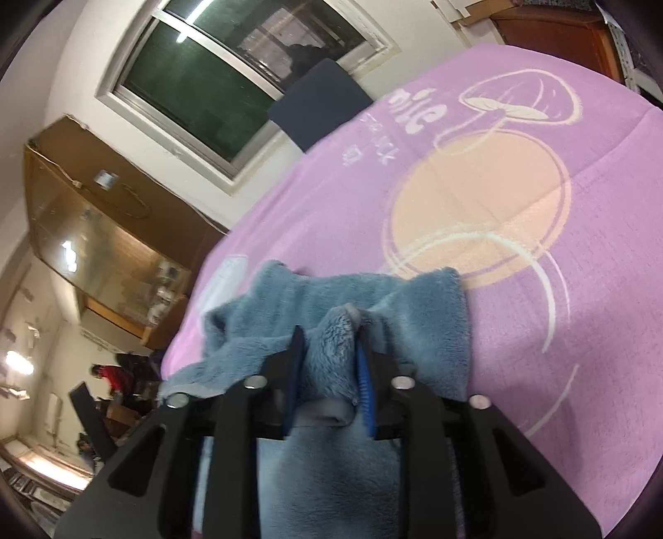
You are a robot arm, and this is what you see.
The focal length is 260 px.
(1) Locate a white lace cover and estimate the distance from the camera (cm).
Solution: I can't find the white lace cover in this picture.
